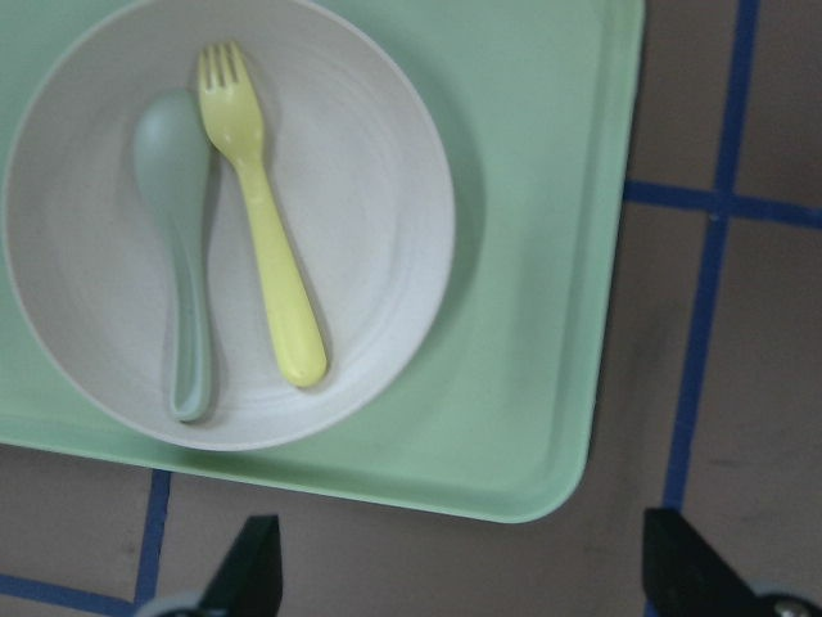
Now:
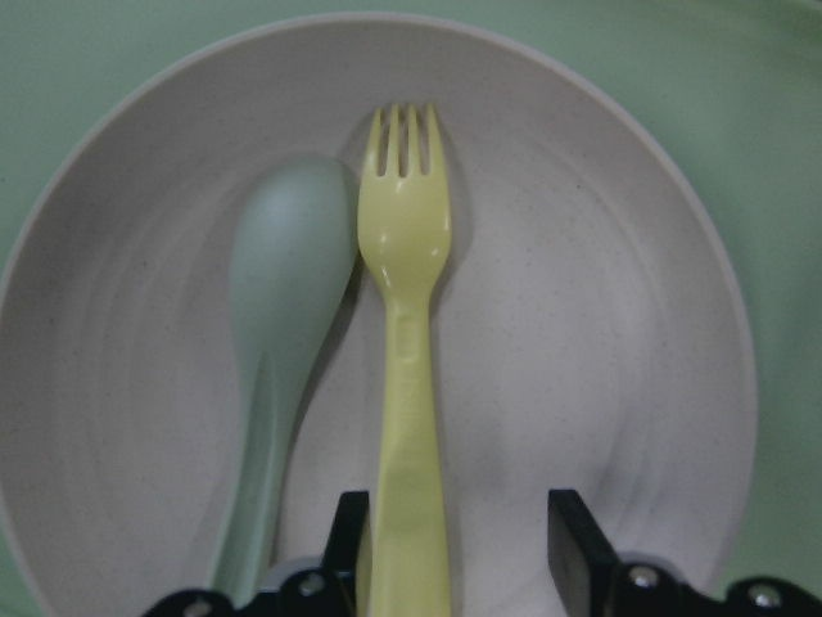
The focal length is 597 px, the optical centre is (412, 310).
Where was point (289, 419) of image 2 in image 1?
[198, 257]
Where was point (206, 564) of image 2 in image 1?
[172, 358]
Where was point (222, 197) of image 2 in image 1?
[121, 131]
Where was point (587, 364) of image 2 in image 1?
[369, 178]
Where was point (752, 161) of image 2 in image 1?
[440, 26]
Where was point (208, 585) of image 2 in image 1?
[176, 368]
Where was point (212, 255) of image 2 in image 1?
[124, 169]
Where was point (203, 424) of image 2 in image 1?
[148, 275]
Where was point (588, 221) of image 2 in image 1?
[349, 89]
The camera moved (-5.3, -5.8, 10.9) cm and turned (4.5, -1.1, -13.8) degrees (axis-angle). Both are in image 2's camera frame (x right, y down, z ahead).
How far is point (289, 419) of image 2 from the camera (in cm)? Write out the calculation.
In image 1: (198, 257)
Lens distortion: small
With the camera's turn undone = (198, 257) rotated by (-4.5, 1.1, 13.8) degrees = (225, 256)
Parallax in y = 256 - 419 = -163 px
Pixels from centre = 256 - 310 = -54 px
Depth = (focal length * move down - pixels from centre * move ahead) / parallax = (597 * (-5.8) - (-54) * 10.9) / (-163) = (-3462.6 - (-588.6)) / (-163) = -2874 / (-163) = 17.6 cm
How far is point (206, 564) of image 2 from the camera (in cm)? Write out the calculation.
In image 1: (172, 358)
Lens distortion: small
With the camera's turn undone = (172, 358) rotated by (-4.5, 1.1, 13.8) degrees = (174, 347)
Parallax in y = 347 - 564 = -217 px
Pixels from centre = 347 - 310 = 37 px
Depth = (focal length * move down - pixels from centre * move ahead) / parallax = (597 * (-5.8) - 37 * 10.9) / (-217) = (-3462.6 - 403.3) / (-217) = -3865.9 / (-217) = 17.8 cm
